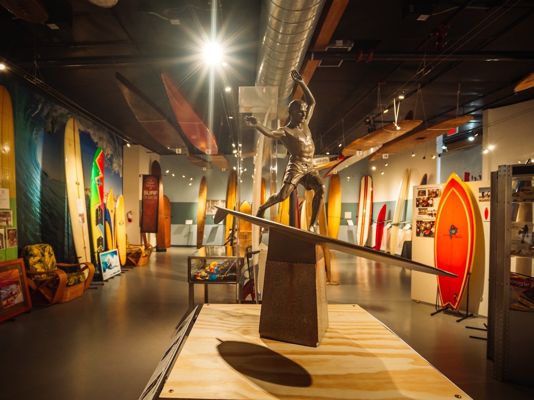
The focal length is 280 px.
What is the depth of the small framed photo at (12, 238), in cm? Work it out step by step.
Opposite edges: (11, 228), (11, 248)
Actual size ~ 30.0 cm
Size in the image = 248 - 228 = 20 px
Distance = focal length * actual size / size in the image = 280 * 30.0 / 20 = 420.0 cm
